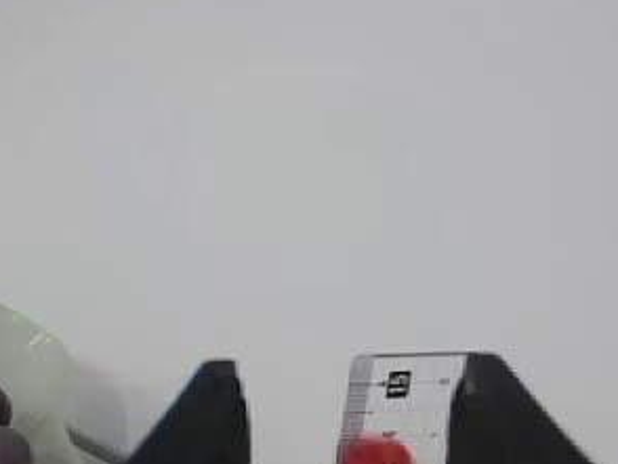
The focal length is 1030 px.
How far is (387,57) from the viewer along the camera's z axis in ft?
2.073

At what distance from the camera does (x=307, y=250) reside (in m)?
0.467

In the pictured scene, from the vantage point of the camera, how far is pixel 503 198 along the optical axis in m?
0.500

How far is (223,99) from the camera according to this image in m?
0.586

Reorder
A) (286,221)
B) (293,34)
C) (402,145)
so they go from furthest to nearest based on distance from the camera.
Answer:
(293,34), (402,145), (286,221)

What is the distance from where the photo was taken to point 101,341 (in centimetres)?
41.8

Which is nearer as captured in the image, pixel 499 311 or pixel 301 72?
pixel 499 311

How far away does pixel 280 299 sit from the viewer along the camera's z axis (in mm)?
439

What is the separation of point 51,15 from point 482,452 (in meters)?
0.640

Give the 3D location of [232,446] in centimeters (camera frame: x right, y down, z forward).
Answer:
(-0.7, 2.1, 10.1)

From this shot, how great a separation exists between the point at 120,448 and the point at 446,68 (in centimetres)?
33.6

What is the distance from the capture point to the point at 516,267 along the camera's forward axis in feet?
1.490

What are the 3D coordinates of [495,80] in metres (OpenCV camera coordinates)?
(0.110, -0.090, 0.604)

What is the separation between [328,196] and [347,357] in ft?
0.383

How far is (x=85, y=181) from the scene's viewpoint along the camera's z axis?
516mm

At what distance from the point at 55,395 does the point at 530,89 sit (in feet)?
1.201

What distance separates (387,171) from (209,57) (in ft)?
0.557

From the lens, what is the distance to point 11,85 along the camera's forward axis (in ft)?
1.979

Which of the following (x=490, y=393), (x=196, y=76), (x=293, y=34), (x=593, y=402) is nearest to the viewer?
(x=490, y=393)

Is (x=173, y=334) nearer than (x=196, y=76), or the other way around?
(x=173, y=334)

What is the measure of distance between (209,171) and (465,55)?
201 millimetres

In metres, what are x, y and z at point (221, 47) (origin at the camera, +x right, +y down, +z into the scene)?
(-0.055, -0.116, 0.645)

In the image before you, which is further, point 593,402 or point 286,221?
point 286,221
